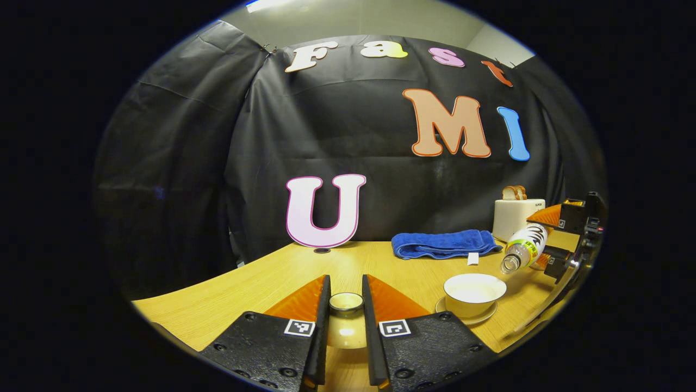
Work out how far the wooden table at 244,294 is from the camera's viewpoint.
Somewhere near 0.237 m.
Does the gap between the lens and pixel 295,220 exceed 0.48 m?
yes
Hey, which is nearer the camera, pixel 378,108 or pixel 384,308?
Pixel 384,308 sits closer.
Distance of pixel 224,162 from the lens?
Roughly 0.686 m.
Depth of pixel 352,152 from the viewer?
0.702 m, roughly.
